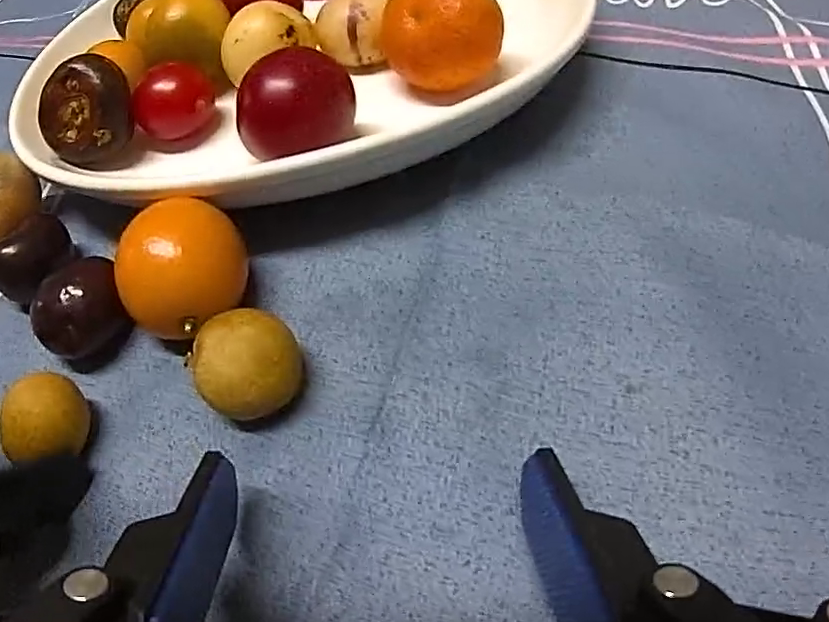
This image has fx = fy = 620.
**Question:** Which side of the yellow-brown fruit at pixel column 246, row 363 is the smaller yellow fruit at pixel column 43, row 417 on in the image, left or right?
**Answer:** left

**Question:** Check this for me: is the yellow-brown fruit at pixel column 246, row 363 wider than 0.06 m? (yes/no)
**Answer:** no

